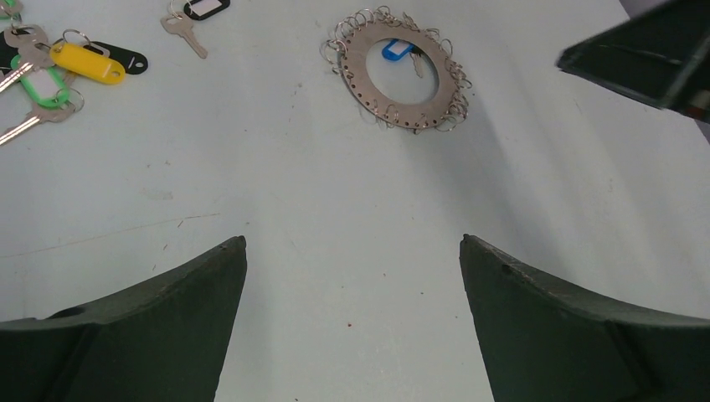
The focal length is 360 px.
[request] From the camera's view, if the gripper moved a little rightward, would the space between it and the small key at x=178, y=24 get larger or smaller?
[reply] larger
[request] Does a push to the right in the image carry the small key at x=178, y=24 away from or toward the blue-tagged key at x=395, y=50?
[reply] toward
